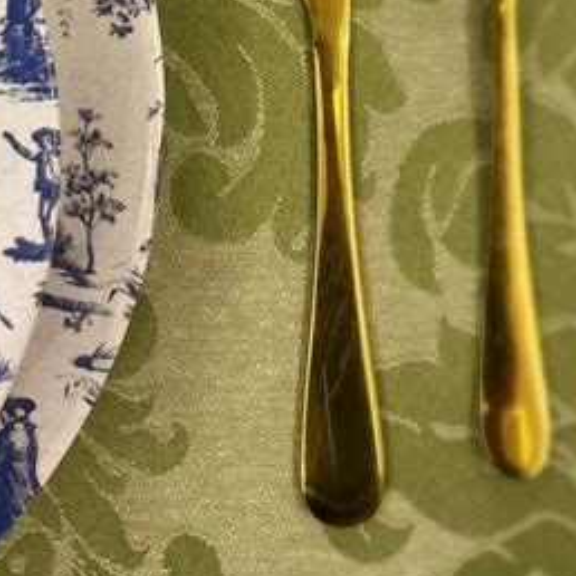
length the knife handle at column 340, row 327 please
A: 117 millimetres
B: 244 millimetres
A
